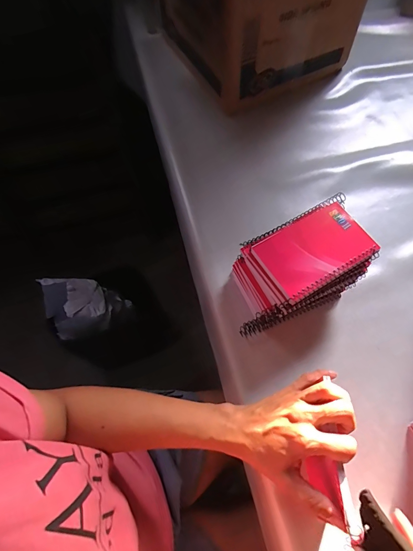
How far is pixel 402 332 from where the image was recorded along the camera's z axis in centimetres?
40.1

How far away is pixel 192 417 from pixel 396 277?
34.1 cm

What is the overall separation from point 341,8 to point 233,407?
634 mm

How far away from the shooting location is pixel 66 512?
22.6cm

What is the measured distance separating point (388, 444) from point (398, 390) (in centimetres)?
6.6

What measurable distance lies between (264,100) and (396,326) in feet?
1.467

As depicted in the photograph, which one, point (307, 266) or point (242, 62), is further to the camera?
point (242, 62)

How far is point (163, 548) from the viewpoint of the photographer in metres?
0.395

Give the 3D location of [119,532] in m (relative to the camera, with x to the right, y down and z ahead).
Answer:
(-0.077, 0.237, 0.289)

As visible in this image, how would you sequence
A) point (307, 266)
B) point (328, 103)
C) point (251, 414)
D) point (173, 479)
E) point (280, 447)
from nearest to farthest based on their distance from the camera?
1. point (280, 447)
2. point (251, 414)
3. point (307, 266)
4. point (173, 479)
5. point (328, 103)

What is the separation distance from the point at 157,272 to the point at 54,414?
1.124 metres

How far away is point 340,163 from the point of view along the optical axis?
1.760ft

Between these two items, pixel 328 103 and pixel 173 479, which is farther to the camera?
pixel 328 103

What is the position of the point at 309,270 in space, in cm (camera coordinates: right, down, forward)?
(12.0, -0.4, 34.9)

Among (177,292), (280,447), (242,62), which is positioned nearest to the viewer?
(280,447)

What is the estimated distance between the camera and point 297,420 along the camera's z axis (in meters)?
0.288

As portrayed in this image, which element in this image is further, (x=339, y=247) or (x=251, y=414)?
(x=339, y=247)

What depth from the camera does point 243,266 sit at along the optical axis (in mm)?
398

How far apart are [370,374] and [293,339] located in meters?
0.104

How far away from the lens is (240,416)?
322 mm

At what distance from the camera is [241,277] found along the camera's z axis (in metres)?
0.406

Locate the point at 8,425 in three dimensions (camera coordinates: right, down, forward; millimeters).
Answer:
(-151, 117, 253)

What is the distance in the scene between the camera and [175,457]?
461 millimetres
